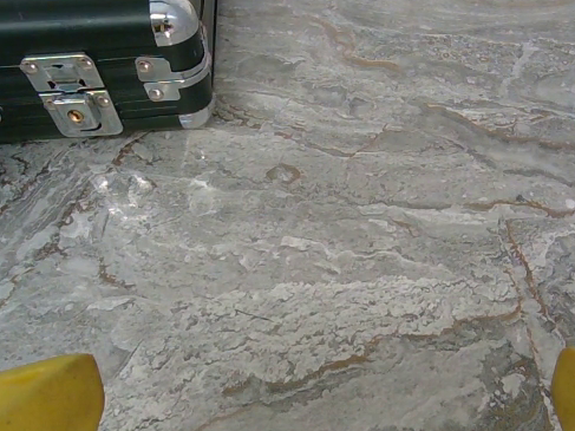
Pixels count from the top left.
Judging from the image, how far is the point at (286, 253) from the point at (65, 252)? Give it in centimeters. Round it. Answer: 9 centimeters or so.
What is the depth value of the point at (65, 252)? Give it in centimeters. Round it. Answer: 19 centimeters from the camera.
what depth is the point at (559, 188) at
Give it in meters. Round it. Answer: Depth: 0.19 meters.
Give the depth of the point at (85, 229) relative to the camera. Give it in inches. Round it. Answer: The depth is 8 inches.
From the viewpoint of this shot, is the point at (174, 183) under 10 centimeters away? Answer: No
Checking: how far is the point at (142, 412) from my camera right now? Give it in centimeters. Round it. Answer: It's about 15 centimeters away.
